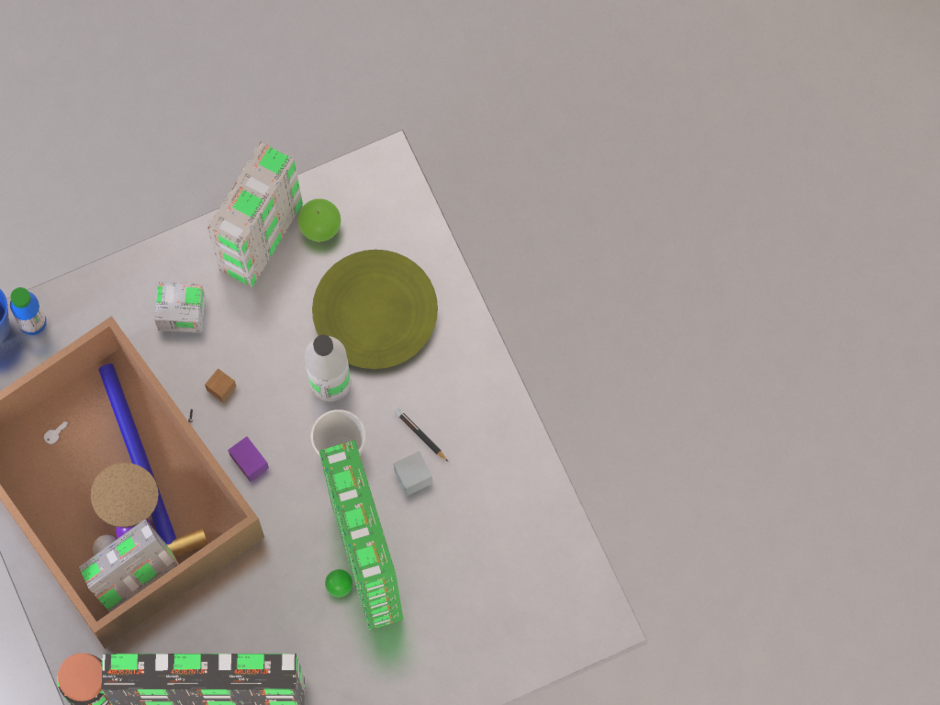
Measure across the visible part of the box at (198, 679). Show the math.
Actual span ≈ 30.0 cm
Edges: (102, 679), (304, 679)
Apparent span = 304 - 102 = 202 px
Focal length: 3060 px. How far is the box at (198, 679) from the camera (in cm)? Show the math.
Depth = focal length × actual span / apparent span = 3060 × 30.0 / 202 = 454.5 cm
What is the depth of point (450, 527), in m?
4.76
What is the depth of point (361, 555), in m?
4.43
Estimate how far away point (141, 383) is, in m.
4.83
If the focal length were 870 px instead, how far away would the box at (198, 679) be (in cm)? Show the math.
Depth = focal length × actual span / apparent span = 870 × 30.0 / 202 = 129.2 cm
